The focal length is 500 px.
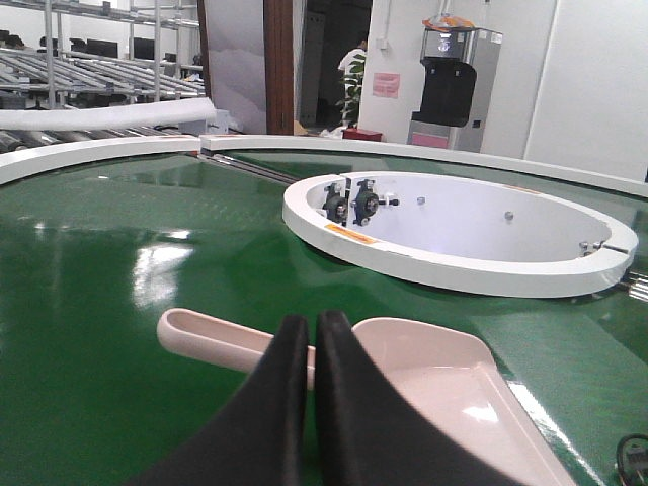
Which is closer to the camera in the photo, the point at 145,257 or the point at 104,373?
the point at 104,373

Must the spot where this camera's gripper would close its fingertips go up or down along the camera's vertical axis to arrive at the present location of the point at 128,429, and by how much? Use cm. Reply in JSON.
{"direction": "down", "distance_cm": 11.5}

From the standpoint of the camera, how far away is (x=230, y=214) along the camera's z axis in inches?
33.71

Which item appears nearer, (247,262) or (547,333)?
(547,333)

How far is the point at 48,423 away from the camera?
0.344 metres

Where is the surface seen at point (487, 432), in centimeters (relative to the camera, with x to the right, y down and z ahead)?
(13.3, 16.0, 37.7)

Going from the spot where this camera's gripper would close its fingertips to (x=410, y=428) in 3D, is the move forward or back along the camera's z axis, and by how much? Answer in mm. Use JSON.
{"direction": "back", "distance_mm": 49}

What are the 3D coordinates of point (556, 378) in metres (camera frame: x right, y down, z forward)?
(0.227, 0.146, 0.463)

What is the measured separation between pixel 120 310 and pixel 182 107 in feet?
4.704

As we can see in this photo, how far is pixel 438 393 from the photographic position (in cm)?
41.6

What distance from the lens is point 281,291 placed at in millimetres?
588

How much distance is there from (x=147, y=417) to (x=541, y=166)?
1.541 m

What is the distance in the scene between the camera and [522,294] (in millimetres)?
621

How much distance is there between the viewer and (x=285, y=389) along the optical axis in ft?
0.269

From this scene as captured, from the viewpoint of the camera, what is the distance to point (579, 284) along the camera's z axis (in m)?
0.639

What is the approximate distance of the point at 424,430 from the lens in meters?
0.071

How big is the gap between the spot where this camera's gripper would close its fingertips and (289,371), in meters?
0.033

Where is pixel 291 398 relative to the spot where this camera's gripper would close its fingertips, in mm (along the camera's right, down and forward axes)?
(-3, -1, -40)

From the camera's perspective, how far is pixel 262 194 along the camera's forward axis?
39.61 inches

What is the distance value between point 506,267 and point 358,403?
0.599 metres

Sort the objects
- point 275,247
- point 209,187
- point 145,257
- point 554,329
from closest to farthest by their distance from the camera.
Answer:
point 554,329 → point 145,257 → point 275,247 → point 209,187

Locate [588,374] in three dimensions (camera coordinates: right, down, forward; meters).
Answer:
(0.264, 0.146, 0.477)

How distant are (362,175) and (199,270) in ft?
1.919

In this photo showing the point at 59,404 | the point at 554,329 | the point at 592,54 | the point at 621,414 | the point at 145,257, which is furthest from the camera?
the point at 592,54

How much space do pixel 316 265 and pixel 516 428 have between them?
0.335 meters

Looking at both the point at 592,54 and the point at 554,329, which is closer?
the point at 554,329

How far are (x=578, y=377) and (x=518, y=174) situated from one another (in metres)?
1.229
